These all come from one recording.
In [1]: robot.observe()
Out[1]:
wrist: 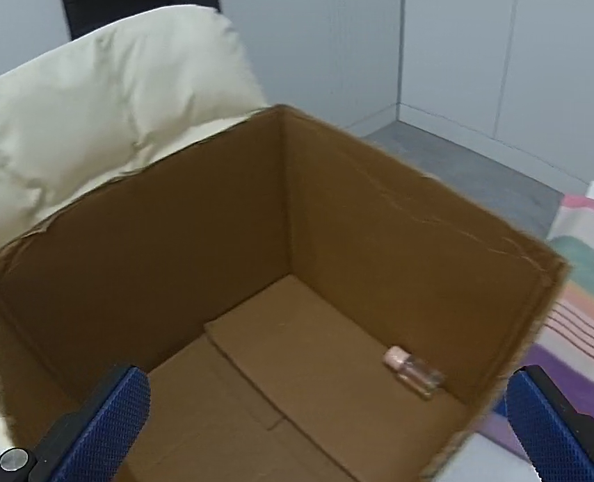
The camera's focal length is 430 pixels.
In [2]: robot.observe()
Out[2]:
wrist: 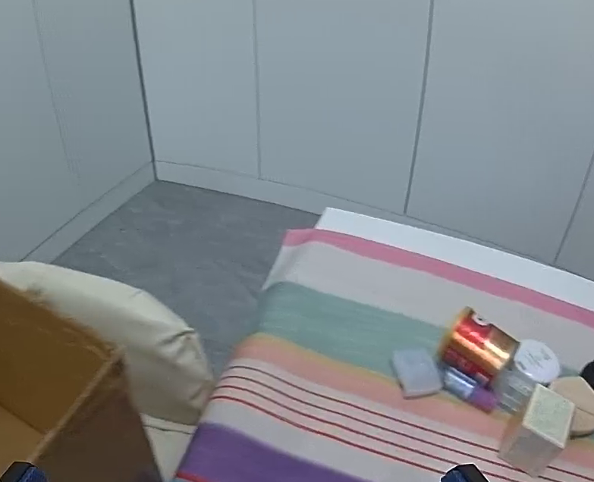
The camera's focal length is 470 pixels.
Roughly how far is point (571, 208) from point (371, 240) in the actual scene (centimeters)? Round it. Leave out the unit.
85
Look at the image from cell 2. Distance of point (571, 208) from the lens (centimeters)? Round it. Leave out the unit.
111
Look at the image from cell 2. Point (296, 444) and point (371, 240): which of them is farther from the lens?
point (371, 240)
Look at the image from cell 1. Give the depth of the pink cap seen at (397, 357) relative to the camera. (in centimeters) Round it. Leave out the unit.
40
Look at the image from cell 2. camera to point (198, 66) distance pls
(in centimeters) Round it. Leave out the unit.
135
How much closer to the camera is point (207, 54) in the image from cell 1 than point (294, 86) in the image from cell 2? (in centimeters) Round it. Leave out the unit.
79
